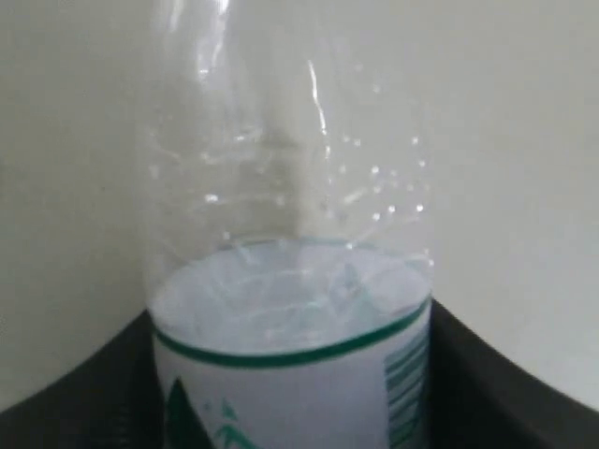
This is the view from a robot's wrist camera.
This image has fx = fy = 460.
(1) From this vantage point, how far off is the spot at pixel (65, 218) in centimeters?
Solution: About 11.9 cm.
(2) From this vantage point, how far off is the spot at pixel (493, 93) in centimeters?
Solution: About 13.0 cm.
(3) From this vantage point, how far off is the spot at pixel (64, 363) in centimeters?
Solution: About 12.6 cm.
